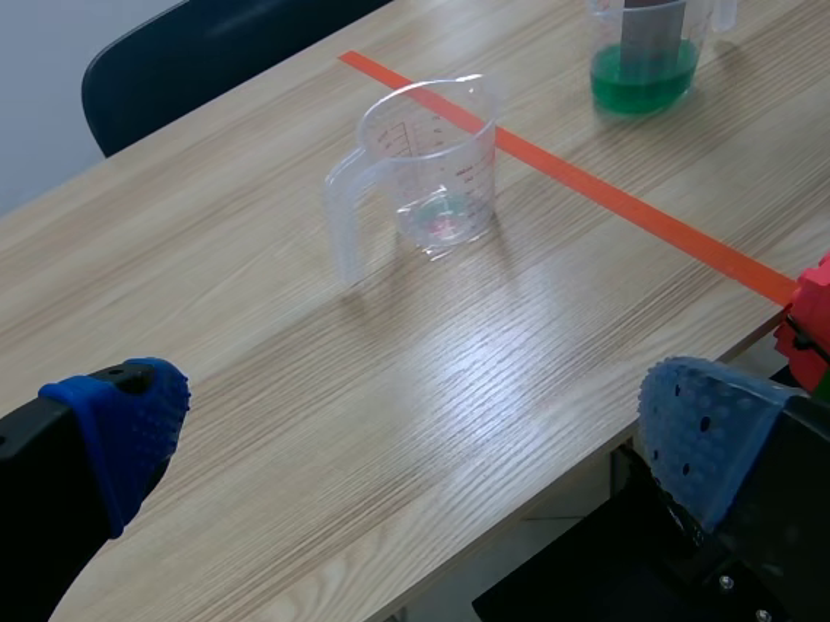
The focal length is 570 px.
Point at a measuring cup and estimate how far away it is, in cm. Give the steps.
Position in the image: (434, 169)
Edges: (324, 195), (494, 161)
Apparent size = sqrt((494 - 324)**2 + (195 - 161)**2) = 173 px
True size ~ 11.3 cm
Distance from the camera = focal length * true size / apparent size = 570 * 11.3 / 173 = 37.2 cm
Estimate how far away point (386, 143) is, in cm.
40.8
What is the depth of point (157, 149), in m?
0.623
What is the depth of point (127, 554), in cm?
33.1
